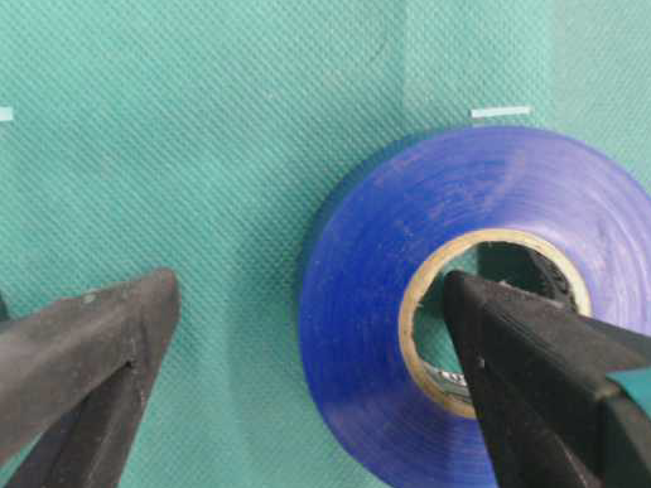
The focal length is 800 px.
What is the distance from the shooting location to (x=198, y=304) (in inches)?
6.74

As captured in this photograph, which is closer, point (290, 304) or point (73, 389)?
point (73, 389)

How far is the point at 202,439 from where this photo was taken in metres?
0.177

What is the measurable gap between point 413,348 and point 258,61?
0.066 m

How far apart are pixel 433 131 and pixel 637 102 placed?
0.050m

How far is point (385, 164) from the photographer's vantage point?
5.99 inches

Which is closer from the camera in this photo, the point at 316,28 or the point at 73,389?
the point at 73,389

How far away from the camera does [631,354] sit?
0.327 feet

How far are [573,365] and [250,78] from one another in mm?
93

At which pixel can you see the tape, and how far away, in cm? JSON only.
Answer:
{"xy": [366, 324], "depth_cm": 15.5}

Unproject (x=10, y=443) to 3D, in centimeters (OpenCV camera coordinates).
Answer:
(-3.5, 2.2, 8.8)

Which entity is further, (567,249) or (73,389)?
(567,249)

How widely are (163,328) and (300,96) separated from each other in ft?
0.180

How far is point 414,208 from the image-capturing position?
0.504 ft

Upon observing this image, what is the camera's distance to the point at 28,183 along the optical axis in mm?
163

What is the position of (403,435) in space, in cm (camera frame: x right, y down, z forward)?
(1.5, 3.8, 16.0)

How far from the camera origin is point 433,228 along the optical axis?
0.155m

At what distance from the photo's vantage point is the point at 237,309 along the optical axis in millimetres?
172
